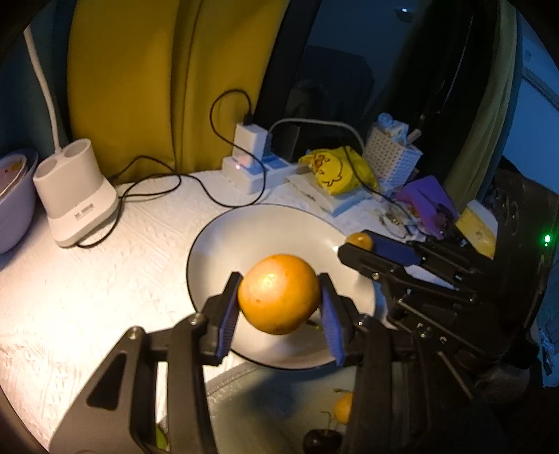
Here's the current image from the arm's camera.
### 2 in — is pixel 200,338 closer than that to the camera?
No

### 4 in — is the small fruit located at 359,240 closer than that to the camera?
No

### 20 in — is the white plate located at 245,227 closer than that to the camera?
Yes

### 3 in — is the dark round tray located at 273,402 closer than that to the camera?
No

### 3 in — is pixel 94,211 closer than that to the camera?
No

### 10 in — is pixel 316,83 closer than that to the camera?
No

